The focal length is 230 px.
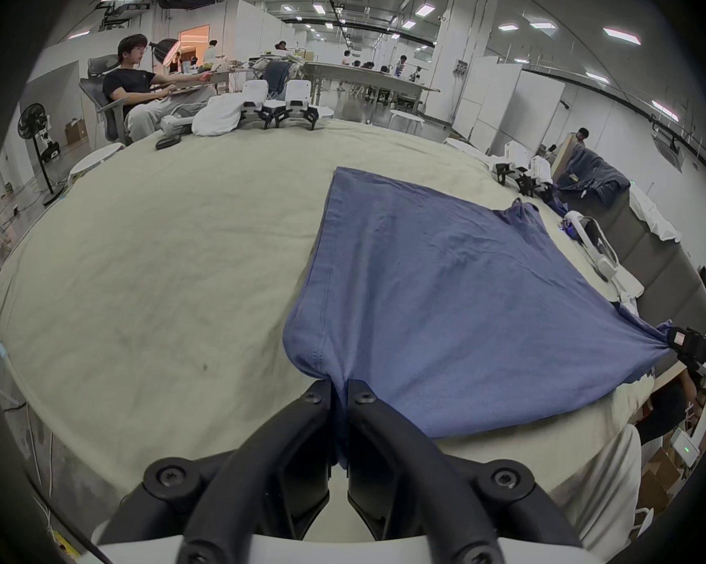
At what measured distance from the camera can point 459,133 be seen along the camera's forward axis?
3.928 meters

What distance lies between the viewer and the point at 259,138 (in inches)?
21.88

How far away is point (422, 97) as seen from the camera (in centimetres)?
447.0

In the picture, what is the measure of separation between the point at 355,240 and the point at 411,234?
93 mm

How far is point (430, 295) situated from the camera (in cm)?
25.0

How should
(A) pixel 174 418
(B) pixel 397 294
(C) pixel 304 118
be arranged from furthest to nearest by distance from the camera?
(C) pixel 304 118
(B) pixel 397 294
(A) pixel 174 418

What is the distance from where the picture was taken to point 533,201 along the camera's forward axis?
72.8cm

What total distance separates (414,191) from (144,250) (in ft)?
1.532

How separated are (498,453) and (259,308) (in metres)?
0.281

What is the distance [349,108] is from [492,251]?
483.8 centimetres

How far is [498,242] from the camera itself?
372 millimetres

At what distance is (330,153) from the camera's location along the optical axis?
532mm

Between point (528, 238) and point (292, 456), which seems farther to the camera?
point (528, 238)

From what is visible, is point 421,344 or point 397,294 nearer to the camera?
point 421,344

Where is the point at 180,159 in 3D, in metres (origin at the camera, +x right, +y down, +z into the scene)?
(-0.428, -0.310, 0.423)

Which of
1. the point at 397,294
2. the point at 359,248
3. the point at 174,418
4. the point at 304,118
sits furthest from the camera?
the point at 304,118

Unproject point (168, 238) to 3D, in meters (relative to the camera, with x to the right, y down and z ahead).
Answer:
(-0.254, -0.060, 0.253)

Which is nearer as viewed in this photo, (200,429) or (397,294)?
(200,429)

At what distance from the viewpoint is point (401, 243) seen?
29.9 centimetres

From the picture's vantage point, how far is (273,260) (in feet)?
0.859

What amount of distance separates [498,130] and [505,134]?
7.79 inches

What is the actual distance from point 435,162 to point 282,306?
68.9 cm

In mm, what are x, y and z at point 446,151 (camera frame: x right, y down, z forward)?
(390, -534, 820)
